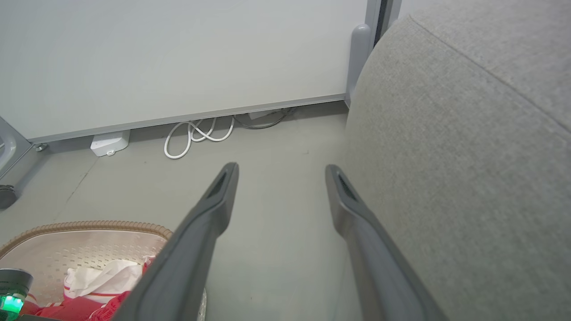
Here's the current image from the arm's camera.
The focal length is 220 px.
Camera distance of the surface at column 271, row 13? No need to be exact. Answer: Around 43 cm.
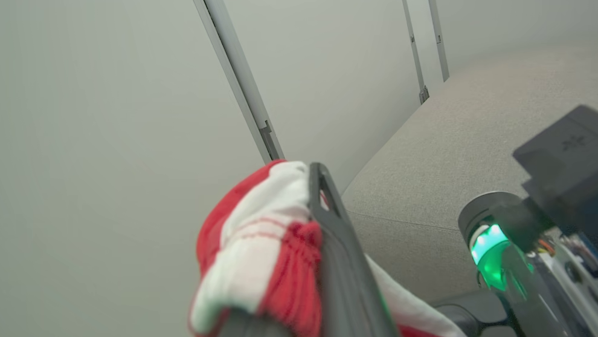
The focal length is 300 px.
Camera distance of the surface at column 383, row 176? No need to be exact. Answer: Around 61 cm.
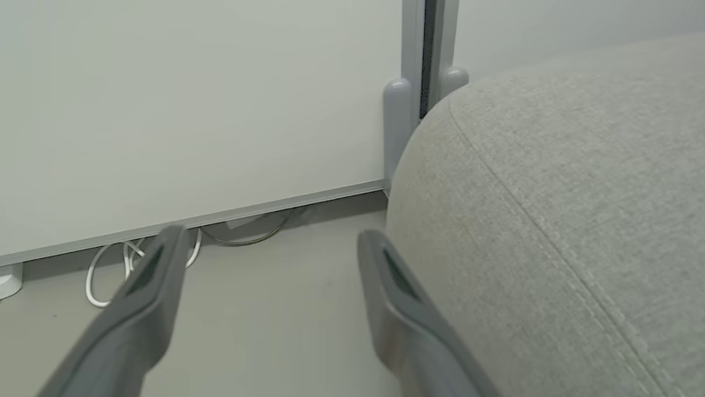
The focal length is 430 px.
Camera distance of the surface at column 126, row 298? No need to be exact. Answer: Around 8 cm.
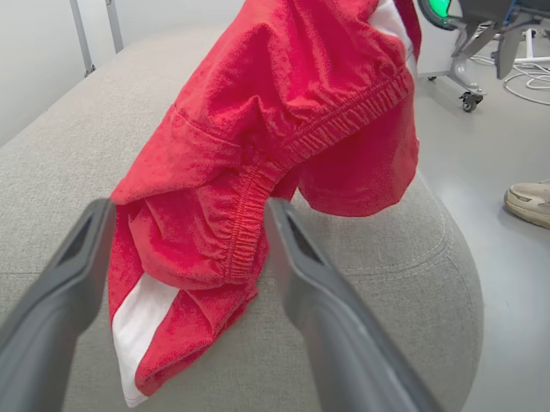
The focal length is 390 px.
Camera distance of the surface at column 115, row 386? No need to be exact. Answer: Around 33 cm.
